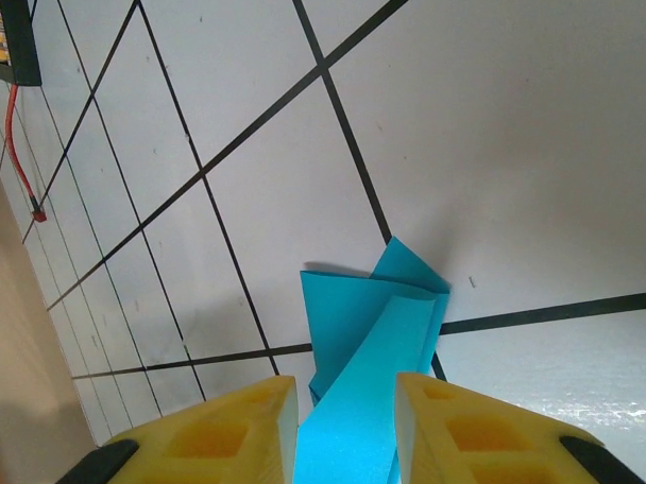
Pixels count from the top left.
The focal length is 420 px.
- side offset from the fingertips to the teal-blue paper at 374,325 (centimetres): 1.3 to the right
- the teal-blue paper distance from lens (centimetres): 15.9
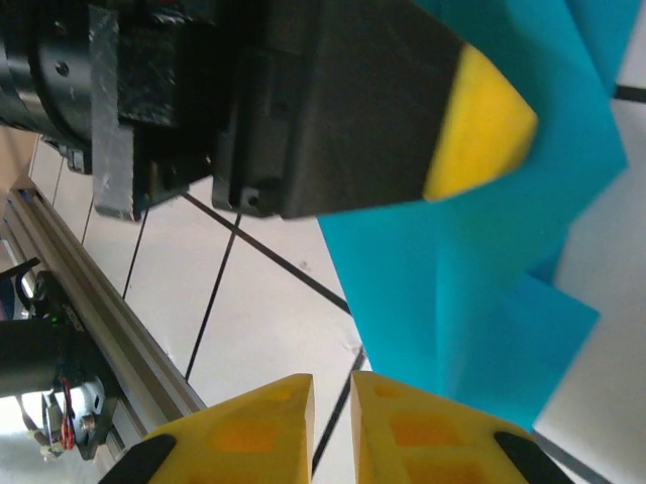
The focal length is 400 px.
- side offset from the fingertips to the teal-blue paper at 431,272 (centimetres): 3.7 to the right
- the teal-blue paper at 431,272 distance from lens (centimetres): 14.3
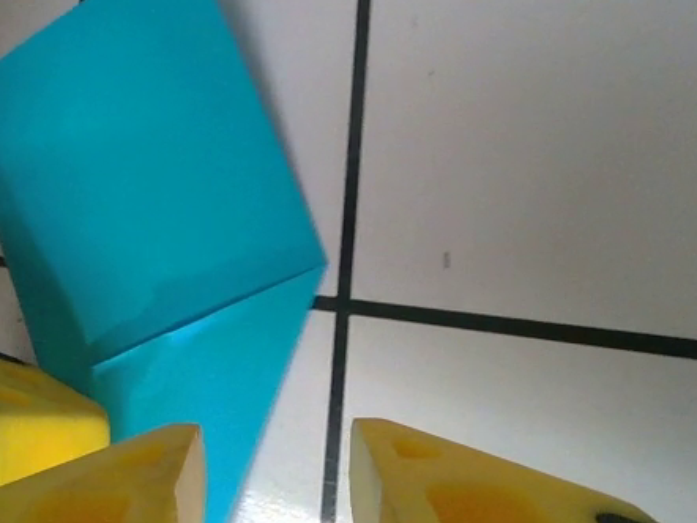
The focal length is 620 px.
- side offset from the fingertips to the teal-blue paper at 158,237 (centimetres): 3.2 to the left
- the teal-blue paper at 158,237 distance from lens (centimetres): 18.0
